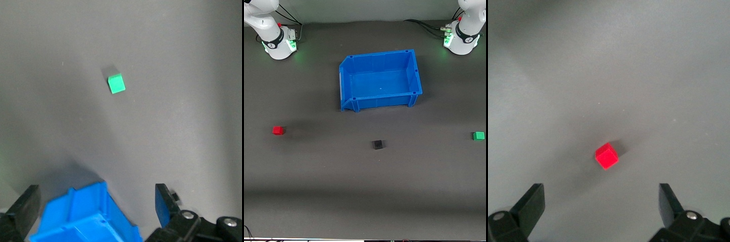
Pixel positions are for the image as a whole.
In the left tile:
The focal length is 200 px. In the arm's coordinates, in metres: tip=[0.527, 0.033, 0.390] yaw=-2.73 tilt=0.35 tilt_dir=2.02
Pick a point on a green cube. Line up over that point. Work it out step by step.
Green cube: pixel (116, 84)
Where the gripper would land: (104, 83)
Gap right in the picture ≈ 0.030 m
Gap up in the picture ≈ 0.003 m
Picture right, in the arm's axes = (cos(yaw), sin(yaw)) = (cos(-2.73), sin(-2.73)) = (-0.916, -0.400)
Picture up, in the arm's axes = (-sin(yaw), cos(yaw)) = (0.400, -0.916)
Move = gap right * picture right + gap up * picture up = 0.030 * (-0.916, -0.400) + 0.003 * (0.400, -0.916) = (-0.026, -0.015) m
Target = tip + move = (0.527, 0.033) + (-0.026, -0.015) = (0.501, 0.018) m
Length of the move = sqrt((-0.026)^2 + (-0.015)^2) = 0.030 m
Lined up before the move (within 0.02 m)? 0.030 >= 0.02, so no
